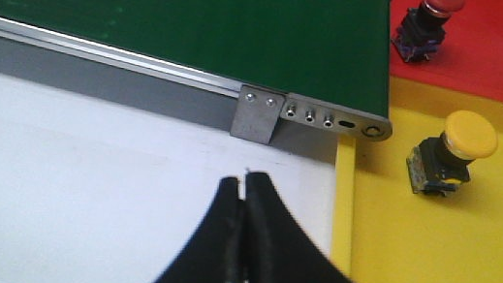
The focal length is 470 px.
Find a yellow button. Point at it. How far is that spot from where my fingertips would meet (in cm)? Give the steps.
Where the fingertips would meet: at (249, 211), depth ~ 11.7 cm
Yellow button: at (470, 134), depth ~ 33.6 cm
Ahead = object depth - fingertip depth = 33.6 - 11.7 = 21.9 cm
Right of the fingertips ~ 15.7 cm
Down from the fingertips ~ 0.4 cm
Total distance = sqrt(ahead**2 + right**2 + down**2) = sqrt(21.9**2 + 15.7**2 + 0.4**2) = 26.9 cm
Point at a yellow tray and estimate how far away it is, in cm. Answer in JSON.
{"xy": [461, 258], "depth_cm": 35.7}
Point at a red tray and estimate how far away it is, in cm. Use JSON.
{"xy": [496, 51], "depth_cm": 50.0}
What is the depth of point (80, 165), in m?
0.364
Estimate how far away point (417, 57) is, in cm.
46.7
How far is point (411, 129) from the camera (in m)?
0.425
